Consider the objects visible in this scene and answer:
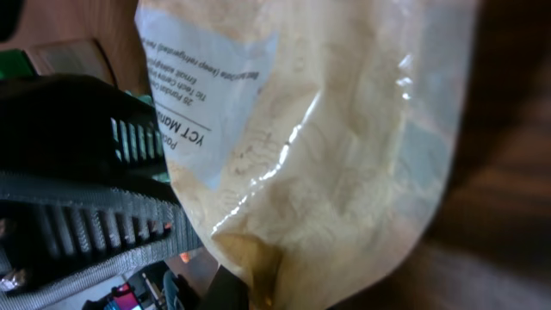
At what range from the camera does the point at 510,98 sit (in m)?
0.05

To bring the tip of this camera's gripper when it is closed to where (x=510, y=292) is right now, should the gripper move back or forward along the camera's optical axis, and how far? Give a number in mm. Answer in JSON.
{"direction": "back", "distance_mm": 27}

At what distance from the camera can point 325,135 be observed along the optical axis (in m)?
0.09

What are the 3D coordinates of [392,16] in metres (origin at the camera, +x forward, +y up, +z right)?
(0.067, 0.033, 0.029)

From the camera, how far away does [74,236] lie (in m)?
0.10

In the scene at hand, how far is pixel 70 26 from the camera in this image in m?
0.35

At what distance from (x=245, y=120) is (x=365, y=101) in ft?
0.15

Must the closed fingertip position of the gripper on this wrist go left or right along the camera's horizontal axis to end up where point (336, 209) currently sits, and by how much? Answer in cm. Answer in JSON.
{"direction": "right", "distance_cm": 2.2}

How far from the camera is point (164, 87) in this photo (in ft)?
0.38

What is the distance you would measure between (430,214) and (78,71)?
1.029 ft

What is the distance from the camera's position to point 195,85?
112 mm

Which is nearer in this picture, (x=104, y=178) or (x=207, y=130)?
(x=104, y=178)

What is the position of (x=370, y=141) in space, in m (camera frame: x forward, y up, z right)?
(0.085, 0.004, 0.029)

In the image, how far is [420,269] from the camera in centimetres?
8.6

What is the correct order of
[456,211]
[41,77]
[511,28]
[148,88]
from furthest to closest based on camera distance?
[148,88] → [41,77] → [456,211] → [511,28]

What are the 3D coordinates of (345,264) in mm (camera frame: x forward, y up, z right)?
(95, -38, 25)

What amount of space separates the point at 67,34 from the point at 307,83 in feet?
1.47

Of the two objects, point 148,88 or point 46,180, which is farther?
point 148,88

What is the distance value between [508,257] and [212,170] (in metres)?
0.09

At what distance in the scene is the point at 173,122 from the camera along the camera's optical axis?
113mm

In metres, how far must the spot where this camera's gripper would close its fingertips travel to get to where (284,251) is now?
0.008

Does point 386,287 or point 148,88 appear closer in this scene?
point 386,287

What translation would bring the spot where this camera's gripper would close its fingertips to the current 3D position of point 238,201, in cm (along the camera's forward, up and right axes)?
(0.9, 1.7, -1.2)

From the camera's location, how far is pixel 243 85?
10.7 centimetres

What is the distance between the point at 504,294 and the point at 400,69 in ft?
0.20

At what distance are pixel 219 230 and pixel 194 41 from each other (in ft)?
0.24

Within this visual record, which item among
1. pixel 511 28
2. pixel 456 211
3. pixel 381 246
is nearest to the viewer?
pixel 511 28
